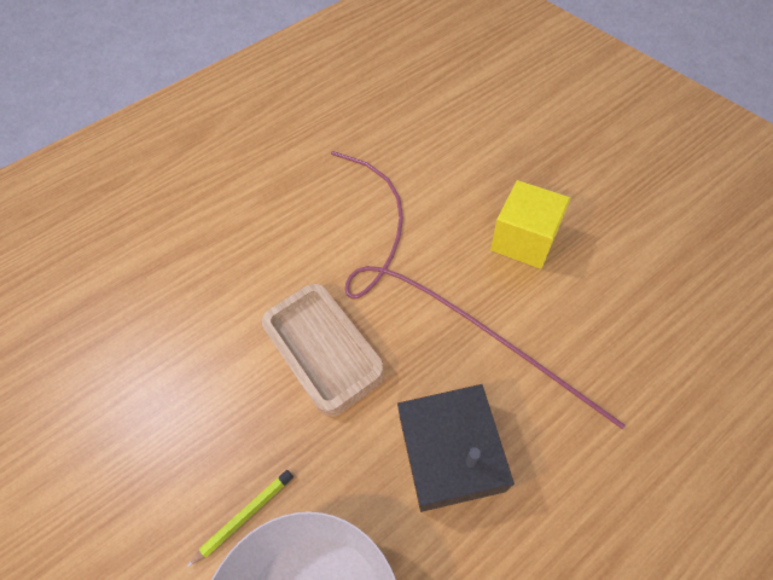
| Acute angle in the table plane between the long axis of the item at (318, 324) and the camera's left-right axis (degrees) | 54 |
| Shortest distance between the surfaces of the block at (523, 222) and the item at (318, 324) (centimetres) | 14 |
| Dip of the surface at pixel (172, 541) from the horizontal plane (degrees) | 0 |
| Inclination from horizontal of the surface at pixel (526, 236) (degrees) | 89 |
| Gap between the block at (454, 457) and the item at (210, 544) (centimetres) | 8 |
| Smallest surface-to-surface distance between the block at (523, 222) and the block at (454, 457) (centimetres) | 13 |
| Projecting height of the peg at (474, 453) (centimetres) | 3 |
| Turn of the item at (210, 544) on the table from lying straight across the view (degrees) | 42 |
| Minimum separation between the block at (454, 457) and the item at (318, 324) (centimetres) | 3 |
